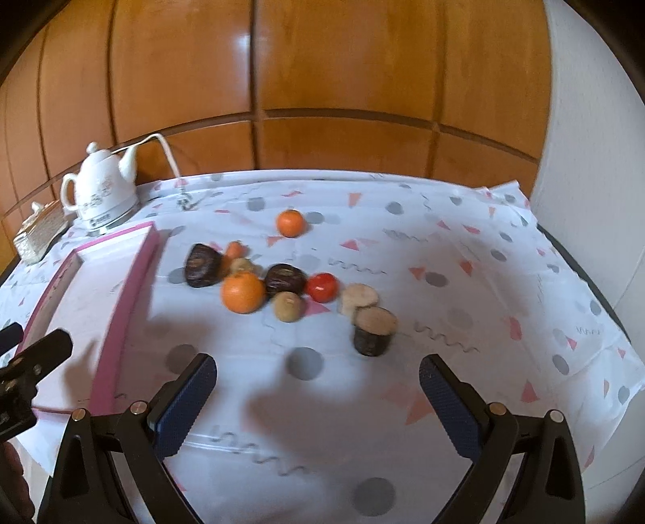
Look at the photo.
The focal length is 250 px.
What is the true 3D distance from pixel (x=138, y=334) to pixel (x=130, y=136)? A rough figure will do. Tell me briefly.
~0.53 metres
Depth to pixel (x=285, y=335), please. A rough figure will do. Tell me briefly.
Approximately 0.21 metres.
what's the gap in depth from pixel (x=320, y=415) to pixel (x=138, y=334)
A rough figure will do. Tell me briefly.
by 0.04 metres
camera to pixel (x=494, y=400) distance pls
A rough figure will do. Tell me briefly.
About 0.15 metres.
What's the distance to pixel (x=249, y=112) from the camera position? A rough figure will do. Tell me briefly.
Somewhere near 0.41 metres.
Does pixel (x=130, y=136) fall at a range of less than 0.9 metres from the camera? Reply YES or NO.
YES
